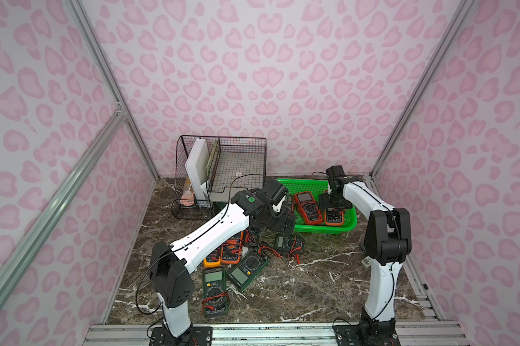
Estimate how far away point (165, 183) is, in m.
1.209
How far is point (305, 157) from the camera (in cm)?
118.8
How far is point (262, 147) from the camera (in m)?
1.086
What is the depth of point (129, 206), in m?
1.044
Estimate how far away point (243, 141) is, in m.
1.065
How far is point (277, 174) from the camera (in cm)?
123.7
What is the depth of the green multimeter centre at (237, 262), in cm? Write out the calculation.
Edge pixels: (230, 273), (244, 252)
Real size ≈ 9.8 cm
Size in pixels = √((244 − 230)² + (273 − 252)²) = 25 px
Focal length ≈ 230 px
Distance = focal length × real size / size in pixels = 230 × 9.8 / 25 = 90.2 cm
